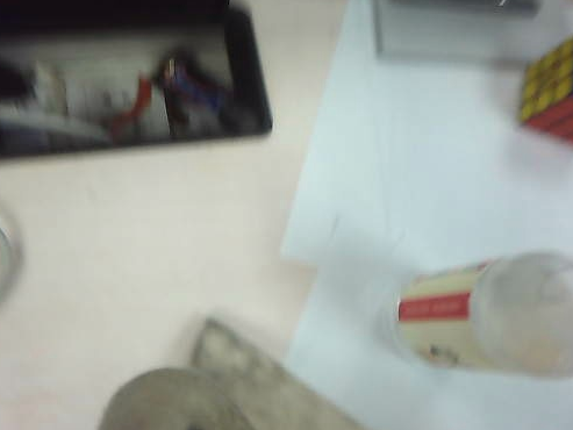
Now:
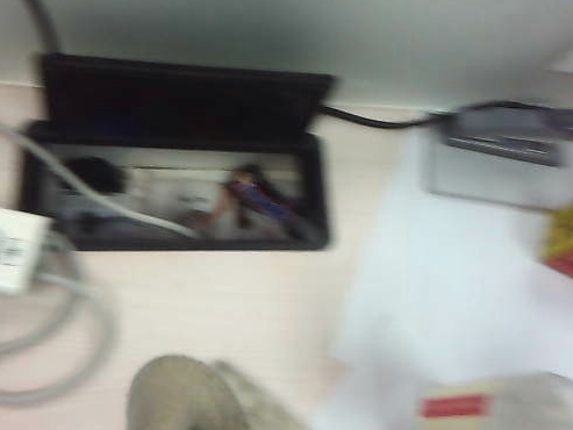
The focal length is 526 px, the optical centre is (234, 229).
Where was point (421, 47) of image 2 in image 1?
out of view
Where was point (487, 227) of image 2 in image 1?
[450, 85]
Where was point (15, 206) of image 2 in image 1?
out of view
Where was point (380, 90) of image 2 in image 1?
out of view
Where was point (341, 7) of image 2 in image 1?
out of view
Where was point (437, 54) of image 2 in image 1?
out of view
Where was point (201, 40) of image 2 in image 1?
out of view
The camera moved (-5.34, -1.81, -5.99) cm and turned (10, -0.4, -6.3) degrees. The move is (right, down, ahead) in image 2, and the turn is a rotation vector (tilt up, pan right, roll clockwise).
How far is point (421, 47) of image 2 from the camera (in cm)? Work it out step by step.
Match in image 1: out of view, so can't triangulate
Estimated depth ≈ 45.0 cm
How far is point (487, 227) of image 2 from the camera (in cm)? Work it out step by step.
Match in image 1: (450, 85)
Lens distortion: small
Corrected for the turn = (450, 85) rotated by (-10, 0.4, 6.3) degrees = (457, 204)
Shift in x = 457 - 487 = -30 px
Pixels from centre = 457 - 234 = 223 px
Depth = (focal length × move right - pixels from centre × move ahead) / shift = (526 × (-5.34) - 223 × (-5.99)) / (-30) = (-2808.84 - (-1335.77)) / (-30) = -1473.07 / (-30) = 49.1 cm
